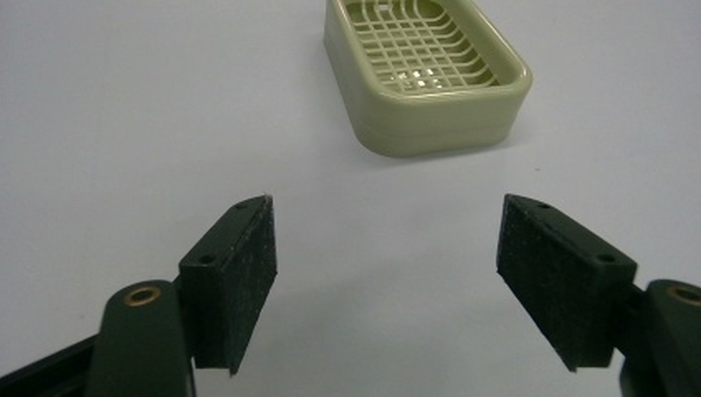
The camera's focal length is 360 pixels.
I want to know how far the point at (x=70, y=108) is from the camera. I need it in m. Reply in plain English. Answer: Roughly 0.187m.
From this vantage point, how far off is the point at (x=255, y=268) in m? Reply in plain English. Answer: I'd estimate 0.084m.
At what distance from the camera does the point at (x=235, y=151) appear in m? Reply in plain English. Answer: Looks like 0.176m.
What's the distance from my viewpoint to the point at (x=584, y=215) in m? Reply in plain English. Answer: Somewhere near 0.165m.
Give the 3D distance separating the point at (x=622, y=40) and the point at (x=147, y=143). I need it in m. Reply in plain English. Answer: They're about 0.319m apart.
